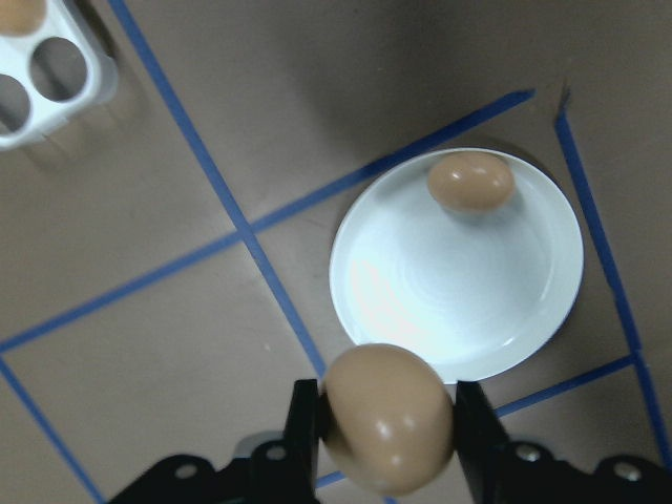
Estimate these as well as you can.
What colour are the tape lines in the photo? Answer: The tape lines are blue.
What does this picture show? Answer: A gripper holds a brown egg near a white plate with another egg on it, while part of a white egg holder is visible in the corner.
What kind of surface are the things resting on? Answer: A flat, greyish-brown surface marked with tape
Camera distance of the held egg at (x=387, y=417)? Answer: Roughly 13.6 cm
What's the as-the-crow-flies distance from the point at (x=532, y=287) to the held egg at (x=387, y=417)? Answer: Roughly 25.9 cm
